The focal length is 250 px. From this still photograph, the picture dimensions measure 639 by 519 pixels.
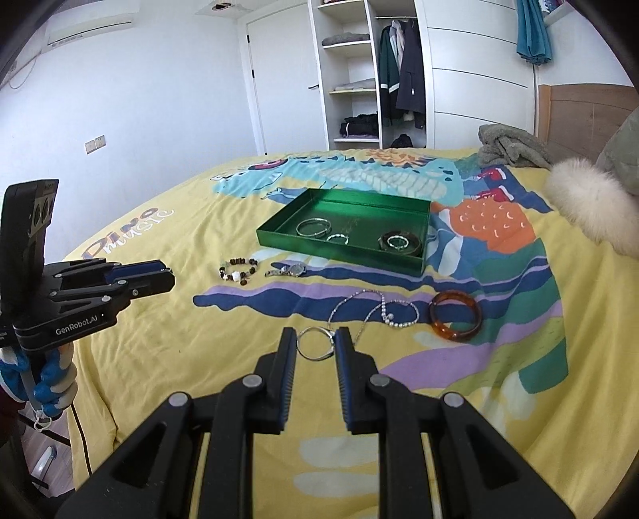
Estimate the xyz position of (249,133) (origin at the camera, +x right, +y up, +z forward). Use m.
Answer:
(-0.740, 1.507, 2.376)

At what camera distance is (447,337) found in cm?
25.0

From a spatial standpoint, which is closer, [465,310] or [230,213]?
[465,310]

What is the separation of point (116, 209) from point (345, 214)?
1802 millimetres

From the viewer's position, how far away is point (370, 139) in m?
1.54

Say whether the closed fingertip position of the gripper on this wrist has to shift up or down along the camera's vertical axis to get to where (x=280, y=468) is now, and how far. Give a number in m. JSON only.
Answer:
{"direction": "down", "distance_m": 0.143}

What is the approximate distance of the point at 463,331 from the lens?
24.6 centimetres

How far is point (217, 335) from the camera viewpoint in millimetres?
305

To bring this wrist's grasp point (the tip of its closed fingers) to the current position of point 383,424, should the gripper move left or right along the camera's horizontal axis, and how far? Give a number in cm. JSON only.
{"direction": "right", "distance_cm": 1.9}

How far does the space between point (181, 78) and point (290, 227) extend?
2.16 m

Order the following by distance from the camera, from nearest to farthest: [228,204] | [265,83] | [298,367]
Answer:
[298,367], [228,204], [265,83]

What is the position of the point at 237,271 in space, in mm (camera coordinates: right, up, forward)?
(-137, -5, 414)

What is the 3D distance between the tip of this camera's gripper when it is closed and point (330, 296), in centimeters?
21.1

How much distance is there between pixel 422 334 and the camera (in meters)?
0.26

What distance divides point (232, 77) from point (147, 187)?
4.847 ft

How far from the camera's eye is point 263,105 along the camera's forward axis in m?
2.18

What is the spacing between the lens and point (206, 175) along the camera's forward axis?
1.15 m

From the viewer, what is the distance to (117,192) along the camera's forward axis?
4.329 feet

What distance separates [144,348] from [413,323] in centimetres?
38.2

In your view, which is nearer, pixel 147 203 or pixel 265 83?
pixel 147 203

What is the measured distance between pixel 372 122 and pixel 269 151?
141.6 cm

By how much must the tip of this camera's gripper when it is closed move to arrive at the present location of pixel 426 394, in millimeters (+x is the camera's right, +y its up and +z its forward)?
(109, -88, 73)

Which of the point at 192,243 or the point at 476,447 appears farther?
the point at 192,243

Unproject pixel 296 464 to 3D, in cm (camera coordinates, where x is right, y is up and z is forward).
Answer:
(-1.7, -17.4, 16.6)

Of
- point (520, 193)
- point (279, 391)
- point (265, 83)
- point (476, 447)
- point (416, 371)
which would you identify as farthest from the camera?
point (265, 83)

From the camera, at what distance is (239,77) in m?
1.95

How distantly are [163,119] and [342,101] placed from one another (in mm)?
1487
